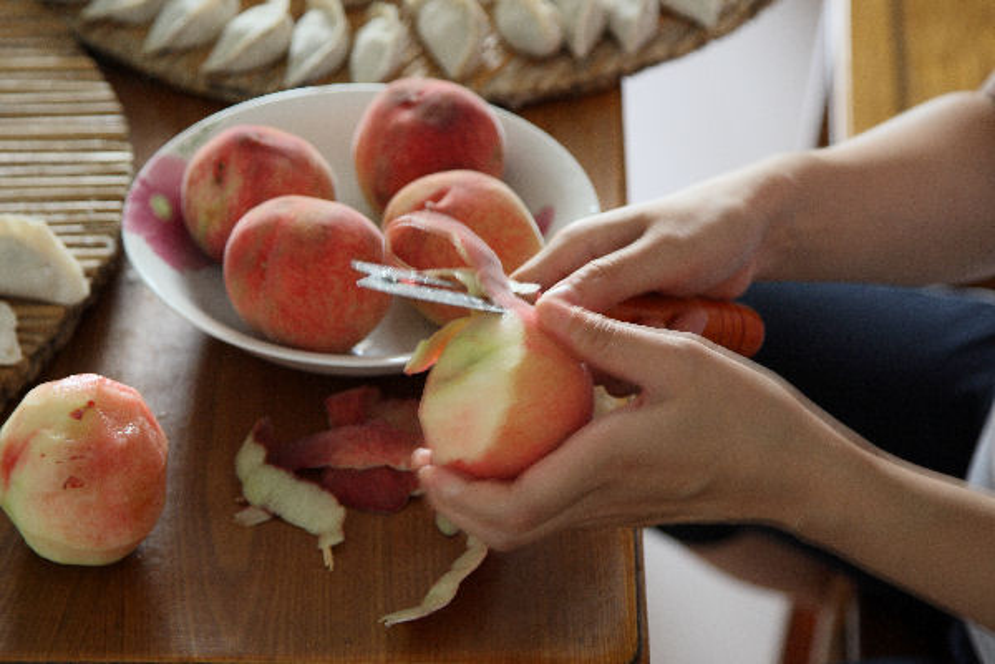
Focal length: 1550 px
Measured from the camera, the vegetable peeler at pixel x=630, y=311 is 643 millimetres away.
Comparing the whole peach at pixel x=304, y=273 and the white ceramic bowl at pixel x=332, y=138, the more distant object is the white ceramic bowl.
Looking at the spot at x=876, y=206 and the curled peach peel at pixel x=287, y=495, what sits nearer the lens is the curled peach peel at pixel x=287, y=495.
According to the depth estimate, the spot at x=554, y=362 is 569 millimetres from the camera.
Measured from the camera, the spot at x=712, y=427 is 573 millimetres away.
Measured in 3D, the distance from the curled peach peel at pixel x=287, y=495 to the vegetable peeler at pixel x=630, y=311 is 160 millimetres.
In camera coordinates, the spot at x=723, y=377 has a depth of 571 millimetres.
